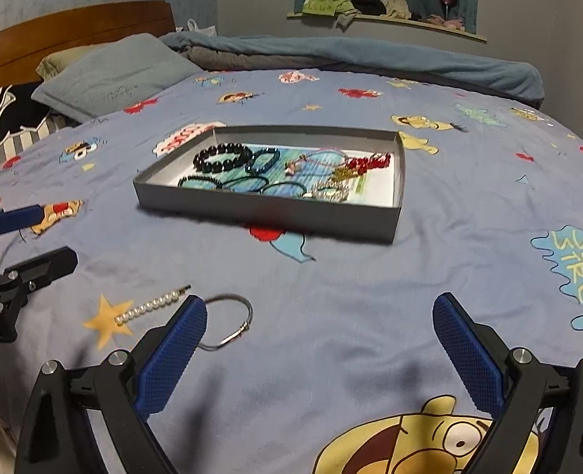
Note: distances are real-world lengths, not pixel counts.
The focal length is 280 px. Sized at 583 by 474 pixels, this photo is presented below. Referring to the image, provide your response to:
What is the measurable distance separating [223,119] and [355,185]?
375 millimetres

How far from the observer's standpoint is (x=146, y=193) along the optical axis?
0.292m

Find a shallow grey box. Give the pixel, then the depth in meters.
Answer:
(266,209), 0.247 meters

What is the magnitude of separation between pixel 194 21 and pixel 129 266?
226.9 centimetres

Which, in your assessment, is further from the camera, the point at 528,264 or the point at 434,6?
the point at 434,6

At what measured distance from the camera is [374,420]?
115mm

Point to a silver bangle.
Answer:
(233, 324)

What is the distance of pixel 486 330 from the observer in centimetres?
7.3

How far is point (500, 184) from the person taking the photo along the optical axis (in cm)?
29.5

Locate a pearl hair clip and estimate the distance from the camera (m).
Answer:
(151, 307), 0.190 m

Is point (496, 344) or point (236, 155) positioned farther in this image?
point (236, 155)

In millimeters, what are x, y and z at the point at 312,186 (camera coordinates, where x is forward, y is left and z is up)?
(314, -24, 57)

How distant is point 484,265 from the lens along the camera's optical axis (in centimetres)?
19.2

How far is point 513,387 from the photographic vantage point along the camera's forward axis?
49 millimetres

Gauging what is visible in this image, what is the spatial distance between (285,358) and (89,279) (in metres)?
0.199

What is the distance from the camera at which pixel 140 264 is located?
230 mm

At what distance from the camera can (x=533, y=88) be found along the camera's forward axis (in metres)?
0.709

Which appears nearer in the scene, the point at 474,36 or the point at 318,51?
the point at 318,51

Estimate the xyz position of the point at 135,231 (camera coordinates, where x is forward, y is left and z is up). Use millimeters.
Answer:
(273, 169, 3)

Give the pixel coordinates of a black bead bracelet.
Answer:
(224, 158)

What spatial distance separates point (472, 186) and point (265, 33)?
237.9 cm
